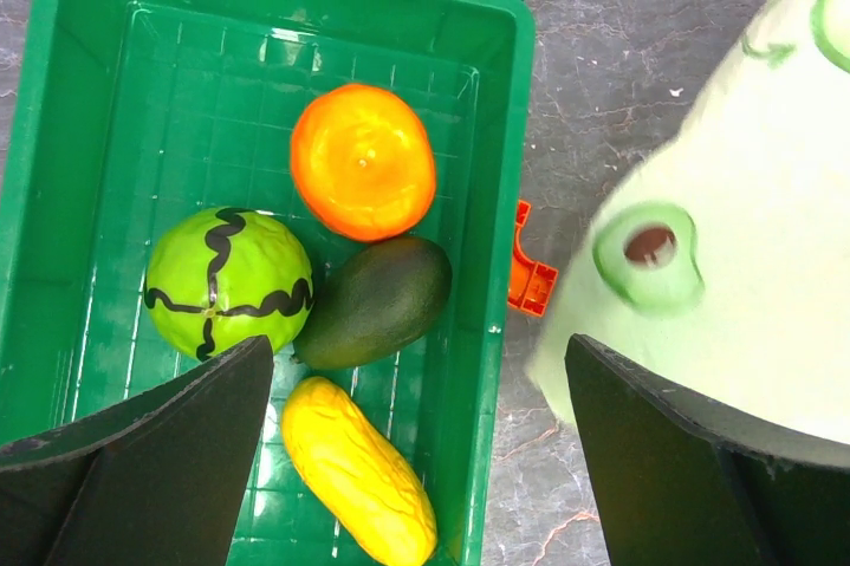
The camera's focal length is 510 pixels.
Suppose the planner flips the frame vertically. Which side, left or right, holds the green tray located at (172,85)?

Left

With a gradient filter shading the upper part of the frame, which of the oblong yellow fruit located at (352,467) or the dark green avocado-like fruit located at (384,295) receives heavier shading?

The dark green avocado-like fruit

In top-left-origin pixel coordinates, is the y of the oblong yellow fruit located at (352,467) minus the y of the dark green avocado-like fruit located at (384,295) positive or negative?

Positive

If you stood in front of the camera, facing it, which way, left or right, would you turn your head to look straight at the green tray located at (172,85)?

Right

